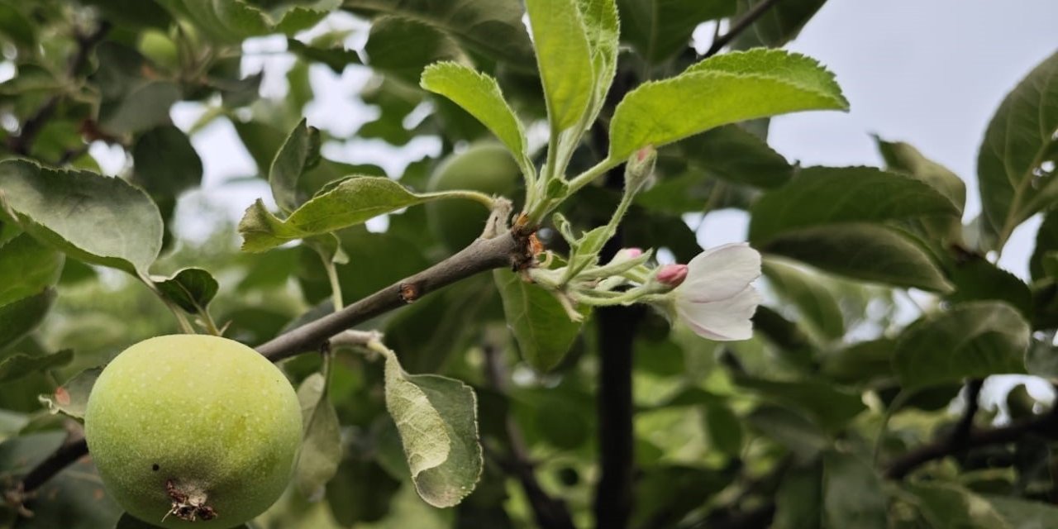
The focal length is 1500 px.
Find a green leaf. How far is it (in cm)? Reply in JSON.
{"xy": [328, 211], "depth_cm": 41.9}
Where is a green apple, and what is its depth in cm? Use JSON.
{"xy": [469, 177], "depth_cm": 61.5}
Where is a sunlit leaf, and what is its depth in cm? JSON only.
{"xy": [722, 97], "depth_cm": 39.8}
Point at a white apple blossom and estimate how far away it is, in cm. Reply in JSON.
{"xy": [717, 291], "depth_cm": 42.1}
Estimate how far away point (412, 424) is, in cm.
42.3
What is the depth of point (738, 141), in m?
0.534
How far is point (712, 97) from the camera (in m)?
0.399
